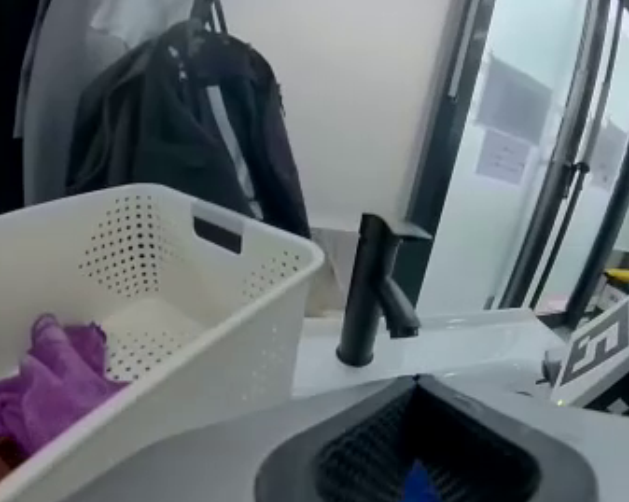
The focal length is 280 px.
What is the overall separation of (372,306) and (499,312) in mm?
281

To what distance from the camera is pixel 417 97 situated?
94.7 cm

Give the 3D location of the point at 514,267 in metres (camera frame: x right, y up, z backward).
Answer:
(1.122, -0.109, -1.332)

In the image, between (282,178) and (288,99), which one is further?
(288,99)

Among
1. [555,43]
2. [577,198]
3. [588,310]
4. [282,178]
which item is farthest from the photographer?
[588,310]

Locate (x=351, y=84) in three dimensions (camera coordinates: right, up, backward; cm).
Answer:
(10.4, 59.6, -92.4)

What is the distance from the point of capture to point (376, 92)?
0.94 meters

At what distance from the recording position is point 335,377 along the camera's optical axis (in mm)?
298

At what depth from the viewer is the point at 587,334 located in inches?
4.75

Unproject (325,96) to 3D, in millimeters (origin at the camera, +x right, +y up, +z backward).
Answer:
(15, 546, -938)

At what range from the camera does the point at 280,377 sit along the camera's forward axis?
0.22 metres

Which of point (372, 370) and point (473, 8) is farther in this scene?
point (473, 8)

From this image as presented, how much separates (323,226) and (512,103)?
1.01 meters

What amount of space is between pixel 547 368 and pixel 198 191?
438 mm

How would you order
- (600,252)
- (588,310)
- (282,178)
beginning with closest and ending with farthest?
(282,178) → (600,252) → (588,310)

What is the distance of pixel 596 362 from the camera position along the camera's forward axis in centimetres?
9.1

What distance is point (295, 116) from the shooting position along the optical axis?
964mm

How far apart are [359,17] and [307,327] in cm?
103.8

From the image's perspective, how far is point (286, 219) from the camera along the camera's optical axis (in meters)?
0.55

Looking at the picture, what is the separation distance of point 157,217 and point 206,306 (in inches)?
4.39

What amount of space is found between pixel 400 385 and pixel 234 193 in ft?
1.28

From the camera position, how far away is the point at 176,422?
0.412 feet

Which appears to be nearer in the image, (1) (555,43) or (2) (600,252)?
(1) (555,43)
